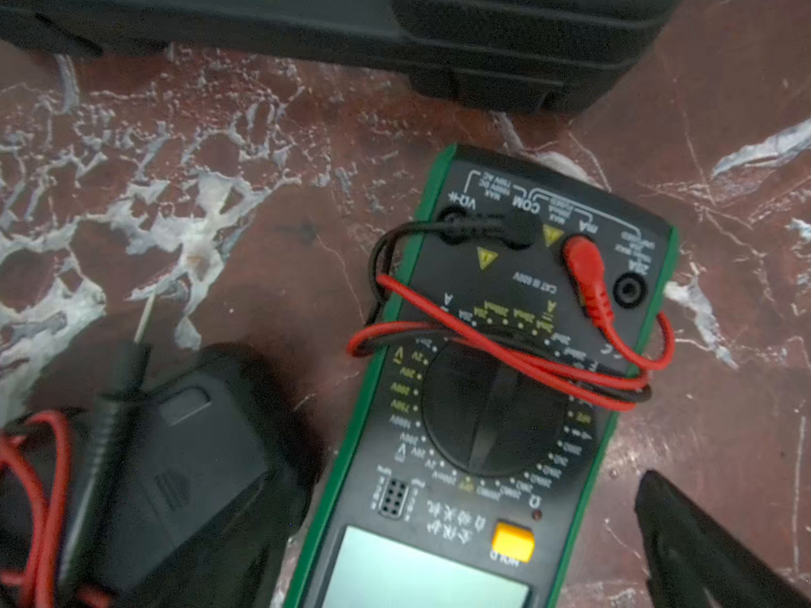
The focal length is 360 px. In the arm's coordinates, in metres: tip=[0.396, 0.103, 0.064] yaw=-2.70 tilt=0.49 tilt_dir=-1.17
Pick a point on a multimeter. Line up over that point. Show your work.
Multimeter: at (448, 518)
Spot straight below the gripper: (460, 459)
Gap right in the image ≈ -0.004 m
Gap up in the image ≈ -0.019 m
Image right, in the arm's axes = (cos(yaw), sin(yaw)) = (cos(-2.70), sin(-2.70)) = (-0.904, -0.427)
Image up, in the arm's axes = (-sin(yaw), cos(yaw)) = (0.427, -0.904)
Move = gap right × image right + gap up × image up = -0.004 × (-0.904, -0.427) + (-0.019) × (0.427, -0.904) = (-0.004, 0.019) m
Goal = tip + move = (0.396, 0.103) + (-0.004, 0.019) = (0.392, 0.122) m
Length of the move = √((-0.004)² + 0.019²) = 0.019 m
Lined up before moving (within 0.02 m)? 0.019 < 0.02, so yes
